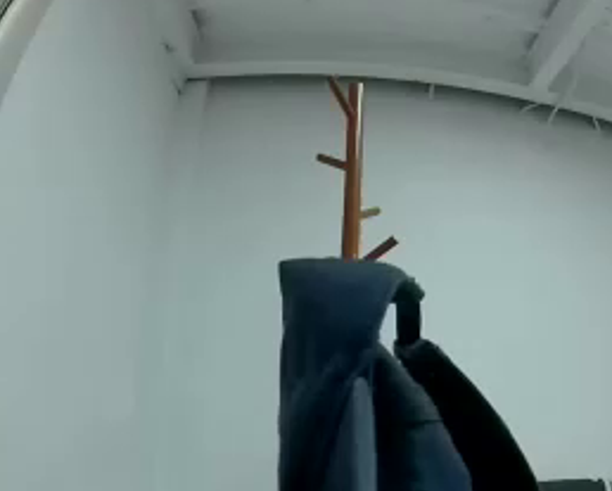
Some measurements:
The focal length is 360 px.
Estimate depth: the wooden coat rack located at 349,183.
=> Looking through the camera, the wooden coat rack located at 349,183 is about 2 ft away.
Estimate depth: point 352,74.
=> Looking through the camera, point 352,74 is about 6 ft away.
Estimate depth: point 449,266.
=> Looking through the camera, point 449,266 is about 5 ft away.
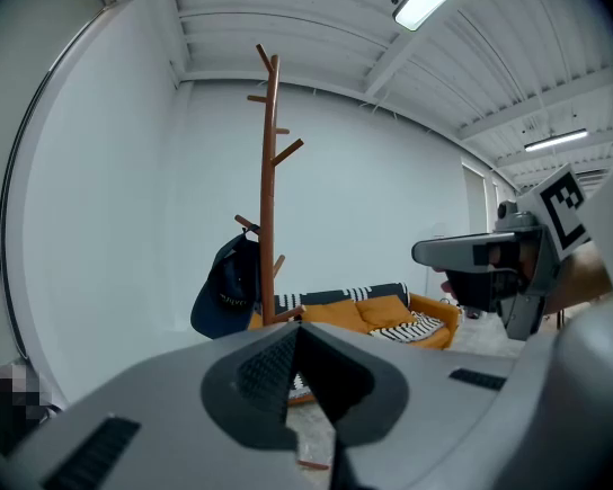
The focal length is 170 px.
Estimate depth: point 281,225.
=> Looking through the camera, point 281,225 is about 4 ft away.
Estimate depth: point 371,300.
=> Looking through the camera, point 371,300 is about 5 ft away.
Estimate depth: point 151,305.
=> Looking through the camera, point 151,305 is about 3 ft away.
